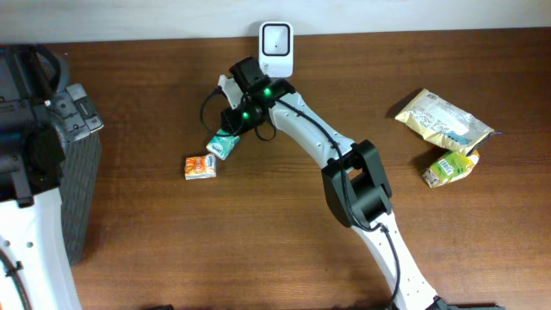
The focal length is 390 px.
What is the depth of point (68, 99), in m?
0.52
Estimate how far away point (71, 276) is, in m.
0.40
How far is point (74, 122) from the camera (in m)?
0.52
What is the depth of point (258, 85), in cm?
78.1
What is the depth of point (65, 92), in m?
0.51
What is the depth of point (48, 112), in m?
0.47
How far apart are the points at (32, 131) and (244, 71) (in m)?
0.46
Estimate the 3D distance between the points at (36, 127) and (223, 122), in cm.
57.1
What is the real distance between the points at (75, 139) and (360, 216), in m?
0.43
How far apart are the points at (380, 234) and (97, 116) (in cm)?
46.7
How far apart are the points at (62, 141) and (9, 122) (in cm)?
5.4
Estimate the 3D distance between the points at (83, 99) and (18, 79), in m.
0.15
